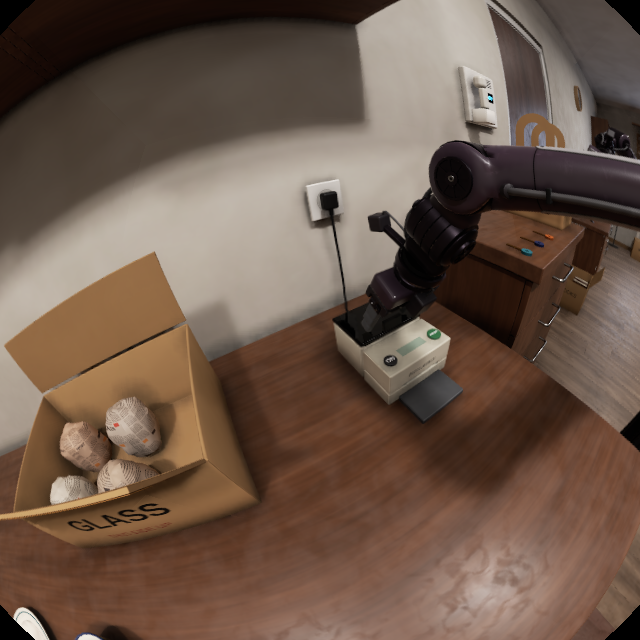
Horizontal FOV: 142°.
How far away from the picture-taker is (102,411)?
1.278 feet

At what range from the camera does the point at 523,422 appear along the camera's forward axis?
0.311 metres

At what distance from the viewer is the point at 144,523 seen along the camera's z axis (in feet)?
0.702

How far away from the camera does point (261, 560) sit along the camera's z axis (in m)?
0.227

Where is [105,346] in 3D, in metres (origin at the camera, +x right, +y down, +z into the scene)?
(-0.387, 0.048, 0.352)

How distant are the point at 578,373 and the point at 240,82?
2086mm

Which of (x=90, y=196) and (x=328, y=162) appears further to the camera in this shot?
(x=328, y=162)

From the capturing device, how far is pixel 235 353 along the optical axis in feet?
1.911

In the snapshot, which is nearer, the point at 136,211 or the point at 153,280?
the point at 153,280

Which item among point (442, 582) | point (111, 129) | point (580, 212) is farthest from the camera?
point (111, 129)

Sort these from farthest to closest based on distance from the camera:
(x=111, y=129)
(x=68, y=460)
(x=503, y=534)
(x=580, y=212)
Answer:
1. (x=68, y=460)
2. (x=111, y=129)
3. (x=503, y=534)
4. (x=580, y=212)

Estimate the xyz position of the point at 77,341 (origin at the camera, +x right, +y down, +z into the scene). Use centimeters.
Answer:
(-43.4, 3.8, 31.6)

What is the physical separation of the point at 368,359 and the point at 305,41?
27.11 inches

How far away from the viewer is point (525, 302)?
0.455m

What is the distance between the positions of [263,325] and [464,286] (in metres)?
0.541

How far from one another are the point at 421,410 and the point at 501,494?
190mm

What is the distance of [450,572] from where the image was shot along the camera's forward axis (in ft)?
0.572

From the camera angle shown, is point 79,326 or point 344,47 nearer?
point 79,326

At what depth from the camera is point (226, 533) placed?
0.850 ft

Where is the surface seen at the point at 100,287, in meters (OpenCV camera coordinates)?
(-0.353, -0.052, 0.307)

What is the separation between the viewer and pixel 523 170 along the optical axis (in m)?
0.126

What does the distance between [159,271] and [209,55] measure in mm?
444

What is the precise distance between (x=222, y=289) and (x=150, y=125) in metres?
0.389
